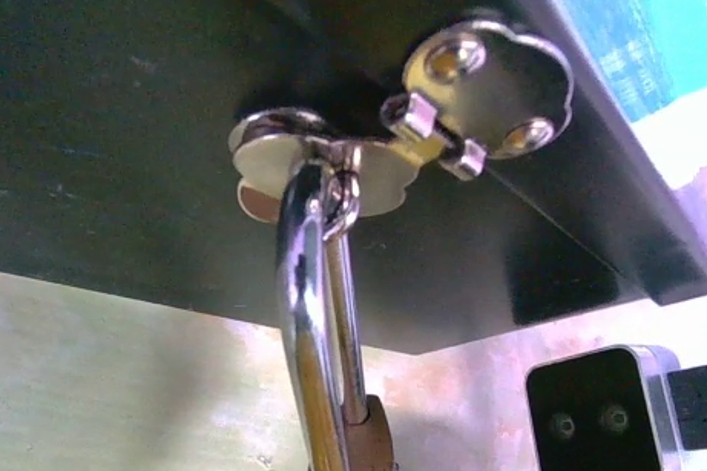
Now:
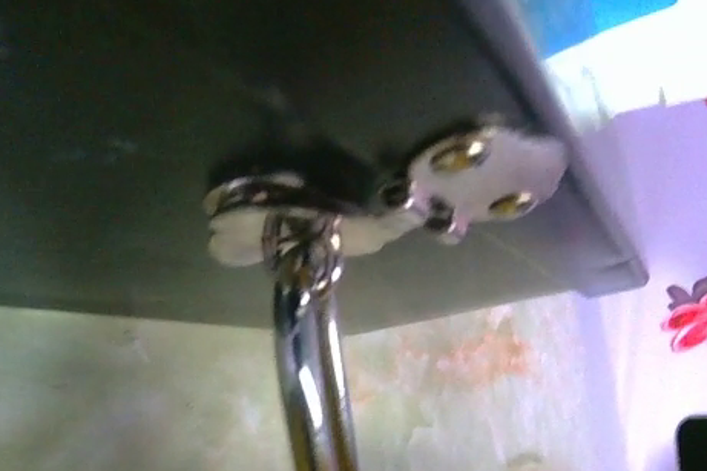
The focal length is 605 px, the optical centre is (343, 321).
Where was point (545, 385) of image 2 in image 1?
hidden
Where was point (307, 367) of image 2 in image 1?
moved
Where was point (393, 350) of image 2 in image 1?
[490, 435]
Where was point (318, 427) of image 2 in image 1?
moved
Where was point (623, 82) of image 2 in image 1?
out of view
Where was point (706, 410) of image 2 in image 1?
out of view
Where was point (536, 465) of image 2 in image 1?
out of view
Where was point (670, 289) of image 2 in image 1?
out of view
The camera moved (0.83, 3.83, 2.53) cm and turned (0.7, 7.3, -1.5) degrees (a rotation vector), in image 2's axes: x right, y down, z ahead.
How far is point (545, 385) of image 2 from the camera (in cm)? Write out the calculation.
In image 1: hidden, so can't triangulate
Depth ≈ 42.2 cm
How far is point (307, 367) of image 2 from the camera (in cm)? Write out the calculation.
In image 1: it moved, so can't triangulate
Depth ≈ 7.3 cm
